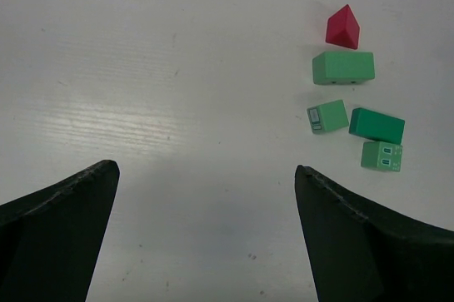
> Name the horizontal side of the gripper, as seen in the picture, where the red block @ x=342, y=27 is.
Right.
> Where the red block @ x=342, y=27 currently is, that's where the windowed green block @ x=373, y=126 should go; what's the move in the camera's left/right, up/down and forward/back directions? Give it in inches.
Left 1.6in, up 4.2in, back 0.6in.
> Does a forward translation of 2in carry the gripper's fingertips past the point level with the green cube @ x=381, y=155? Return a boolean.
False
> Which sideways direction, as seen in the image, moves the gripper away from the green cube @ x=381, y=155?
Left.
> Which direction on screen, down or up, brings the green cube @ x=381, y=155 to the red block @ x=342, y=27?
Up.
